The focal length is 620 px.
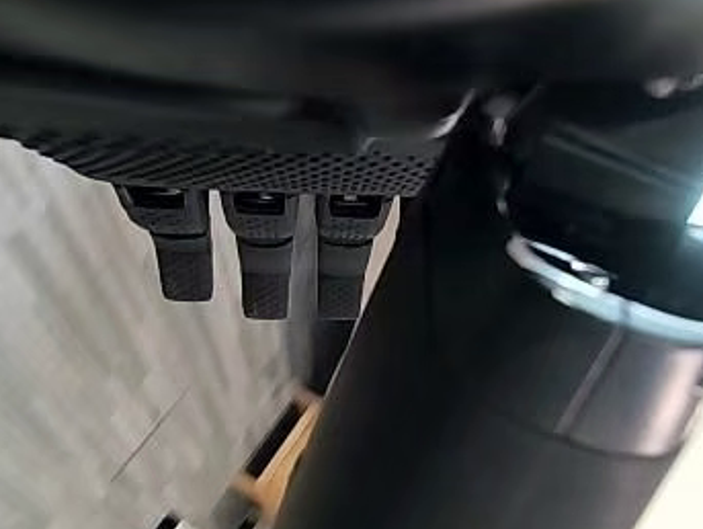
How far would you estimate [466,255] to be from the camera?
2.25 inches

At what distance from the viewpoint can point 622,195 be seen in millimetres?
62

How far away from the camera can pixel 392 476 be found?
0.198ft

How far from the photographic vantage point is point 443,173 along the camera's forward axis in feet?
0.203

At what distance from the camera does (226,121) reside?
0.062 m

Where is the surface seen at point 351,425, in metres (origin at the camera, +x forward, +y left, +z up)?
(0.065, 0.000, -0.017)

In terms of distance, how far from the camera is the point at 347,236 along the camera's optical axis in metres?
0.156

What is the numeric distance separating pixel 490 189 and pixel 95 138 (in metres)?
0.043

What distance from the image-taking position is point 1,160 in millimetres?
911

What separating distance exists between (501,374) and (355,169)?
41 millimetres

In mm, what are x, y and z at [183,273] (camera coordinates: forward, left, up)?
(168, 46, -3)

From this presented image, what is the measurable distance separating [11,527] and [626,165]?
4.889 feet

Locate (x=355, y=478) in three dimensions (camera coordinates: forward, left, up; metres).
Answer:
(0.063, 0.000, -0.022)

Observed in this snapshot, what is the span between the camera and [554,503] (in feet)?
0.186

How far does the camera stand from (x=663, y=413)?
0.055m

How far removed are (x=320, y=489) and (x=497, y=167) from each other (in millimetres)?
39
